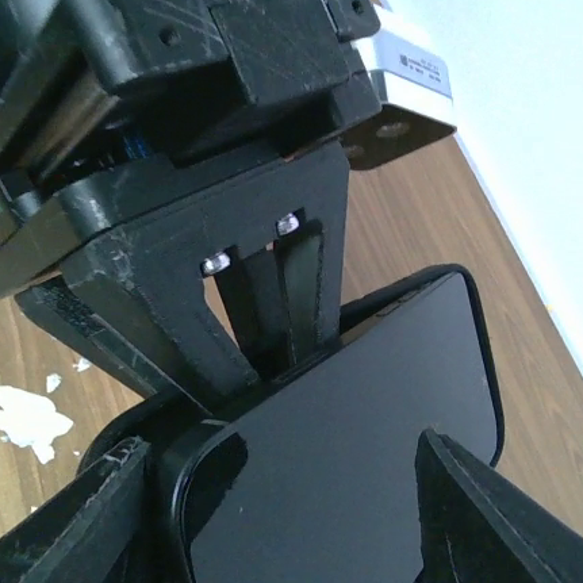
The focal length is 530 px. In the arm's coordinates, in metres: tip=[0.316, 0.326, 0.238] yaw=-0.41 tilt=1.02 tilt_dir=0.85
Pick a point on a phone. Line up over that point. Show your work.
Phone: pixel (288, 498)
Where the gripper would land: (286, 467)
Offset right in the picture ≈ 0.001 m
Offset up in the picture ≈ -0.005 m
Picture right, in the arm's axes = (cos(yaw), sin(yaw)) = (cos(-0.41), sin(-0.41)) = (0.917, -0.399)
Picture up, in the arm's axes = (-sin(yaw), cos(yaw)) = (0.399, 0.917)
Move = offset right × picture right + offset up × picture up = 0.001 × (0.917, -0.399) + (-0.005) × (0.399, 0.917) = (-0.001, -0.005) m
Target = tip + move = (0.316, 0.326) + (-0.001, -0.005) = (0.315, 0.321) m
Length of the move = √((-0.001)² + (-0.005)²) = 0.005 m
Lined up to begin with (within 0.02 m)? 0.005 < 0.02, so yes
